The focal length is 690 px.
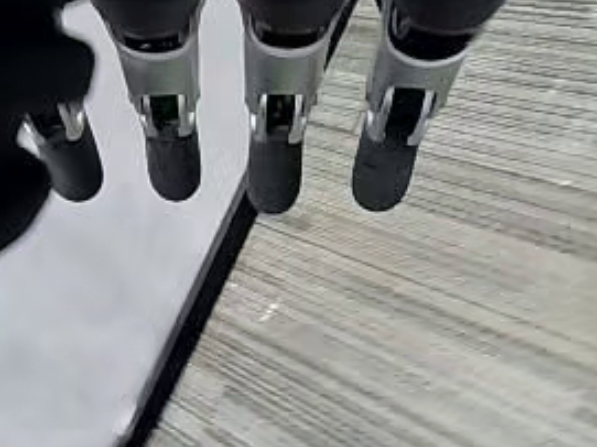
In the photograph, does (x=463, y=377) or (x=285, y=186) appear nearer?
(x=285, y=186)

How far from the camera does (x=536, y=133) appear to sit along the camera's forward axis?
0.76 m

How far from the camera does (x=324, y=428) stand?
72.1 cm

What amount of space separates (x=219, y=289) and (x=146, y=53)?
0.70m

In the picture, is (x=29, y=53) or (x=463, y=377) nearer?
(x=29, y=53)

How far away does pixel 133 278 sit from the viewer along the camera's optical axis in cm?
71.0

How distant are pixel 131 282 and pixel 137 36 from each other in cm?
60.7

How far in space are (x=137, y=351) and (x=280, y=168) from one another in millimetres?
616

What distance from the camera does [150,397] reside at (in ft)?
2.58

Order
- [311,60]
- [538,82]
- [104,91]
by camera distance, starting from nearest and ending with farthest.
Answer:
[311,60] < [104,91] < [538,82]

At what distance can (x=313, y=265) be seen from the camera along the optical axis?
80.3cm

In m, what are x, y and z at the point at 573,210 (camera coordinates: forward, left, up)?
(0.715, -0.260, 0.008)

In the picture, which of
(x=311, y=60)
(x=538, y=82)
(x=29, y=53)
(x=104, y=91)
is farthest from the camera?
(x=538, y=82)

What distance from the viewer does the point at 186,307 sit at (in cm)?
79.0

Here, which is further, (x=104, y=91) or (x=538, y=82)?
(x=538, y=82)

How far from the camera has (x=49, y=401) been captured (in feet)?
2.19

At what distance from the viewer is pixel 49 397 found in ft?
2.18

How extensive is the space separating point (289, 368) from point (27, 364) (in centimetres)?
28.4

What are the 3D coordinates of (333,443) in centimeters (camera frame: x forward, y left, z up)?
(71.1, -3.9, -23.0)

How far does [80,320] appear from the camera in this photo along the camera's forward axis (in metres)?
0.67

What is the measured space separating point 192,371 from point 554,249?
41.1 centimetres

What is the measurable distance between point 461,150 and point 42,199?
2.448ft

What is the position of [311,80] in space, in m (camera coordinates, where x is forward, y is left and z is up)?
(0.156, -0.002, 0.029)
